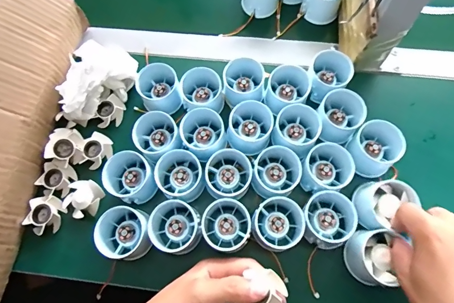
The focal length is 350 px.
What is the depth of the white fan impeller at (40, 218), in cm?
40.8
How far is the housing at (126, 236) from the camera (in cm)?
38.6
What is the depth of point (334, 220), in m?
0.361
